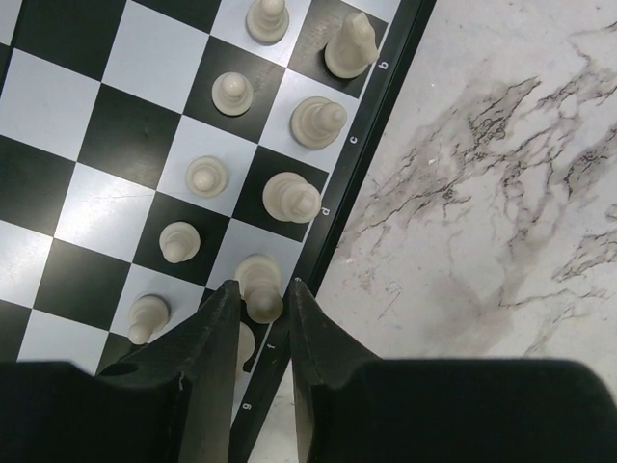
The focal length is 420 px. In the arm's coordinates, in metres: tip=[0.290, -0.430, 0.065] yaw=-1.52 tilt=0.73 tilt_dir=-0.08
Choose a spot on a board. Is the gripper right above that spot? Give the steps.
Board: pixel (46, 118)
Spot straight below the gripper: (264, 289)
Offset right in the picture ≈ -0.080 m
Offset up in the picture ≈ 0.062 m
Picture right, in the arm's axes = (cos(yaw), sin(yaw)) = (cos(-1.52), sin(-1.52)) = (0.051, -0.999)
Picture up, in the arm's axes = (-sin(yaw), cos(yaw)) = (0.999, 0.051)
Move = offset right × picture right + offset up × picture up = -0.080 × (0.051, -0.999) + 0.062 × (0.999, 0.051) = (0.058, 0.083) m
Goal = tip + move = (0.290, -0.430) + (0.058, 0.083) = (0.348, -0.347) m
Distance to move = √(0.058² + 0.083²) = 0.101 m
Lined up (within 0.02 m)? 0.101 ≥ 0.02, so no
